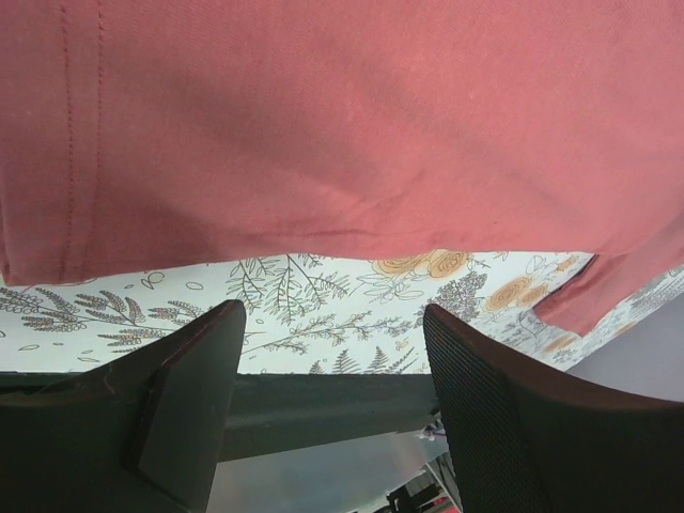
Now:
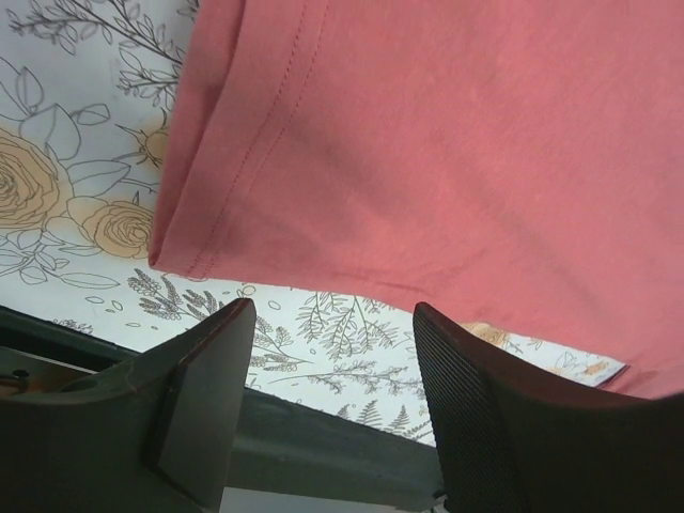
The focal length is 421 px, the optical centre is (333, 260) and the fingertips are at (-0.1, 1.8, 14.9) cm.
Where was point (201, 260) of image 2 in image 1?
[69, 261]
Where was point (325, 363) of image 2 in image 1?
[278, 329]
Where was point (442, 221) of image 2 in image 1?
[364, 147]
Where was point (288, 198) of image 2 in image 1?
[154, 162]
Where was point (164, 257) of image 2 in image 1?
[16, 270]
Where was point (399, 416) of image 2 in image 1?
[376, 357]
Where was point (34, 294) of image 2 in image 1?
out of view
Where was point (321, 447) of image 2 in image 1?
[304, 404]
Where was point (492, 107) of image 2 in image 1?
out of view
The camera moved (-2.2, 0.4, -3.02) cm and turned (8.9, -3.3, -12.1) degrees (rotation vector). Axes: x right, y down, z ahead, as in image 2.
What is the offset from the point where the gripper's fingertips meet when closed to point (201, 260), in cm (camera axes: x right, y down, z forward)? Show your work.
Same point in image 1: (69, 261)
Lens distortion: small
Corrected for the turn = (69, 261) rotated by (-8.9, 3.3, 12.1) degrees = (100, 274)
Shift in x = 100 - 201 = -101 px
Pixels from centre = 100 - 333 = -233 px
Depth = (focal length * move right - pixels from centre * move ahead) / shift = (421 * (-2.2) - (-233) * (-3.02)) / (-101) = (-926.2 - 703.66) / (-101) = -1629.86 / (-101) = 16.1 cm
Right of the camera = (x - centre x) * depth / focal length = (201 - 333) * 16.1 / 421 = -5.0 cm
Down from the camera = (y - centre y) * depth / focal length = (260 - 260) * 16.1 / 421 = 0.0 cm
From the fingertips = (right, down, depth) - fingertips = (-5.0, 0.0, 16.1) - (-0.1, 1.8, 14.9) = (-4.9, -1.8, 1.2) cm
Between the fingers? no
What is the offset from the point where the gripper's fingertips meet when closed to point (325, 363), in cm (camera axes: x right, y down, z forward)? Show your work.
Same point in image 1: (278, 329)
Lens distortion: small
Corrected for the turn = (278, 329) rotated by (-8.9, 3.3, 12.1) degrees = (280, 386)
Shift in x = 280 - 325 = -45 px
Pixels from centre = 280 - 333 = -53 px
Depth = (focal length * move right - pixels from centre * move ahead) / shift = (421 * (-2.2) - (-53) * (-3.02)) / (-45) = (-926.2 - 160.06) / (-45) = -1086.26 / (-45) = 24.1 cm
Right of the camera = (x - centre x) * depth / focal length = (325 - 333) * 24.1 / 421 = -0.5 cm
Down from the camera = (y - centre y) * depth / focal length = (363 - 260) * 24.1 / 421 = 5.9 cm
From the fingertips = (right, down, depth) - fingertips = (-0.5, 5.9, 24.1) - (-0.1, 1.8, 14.9) = (-0.4, 4.1, 9.2) cm
Between the fingers? no
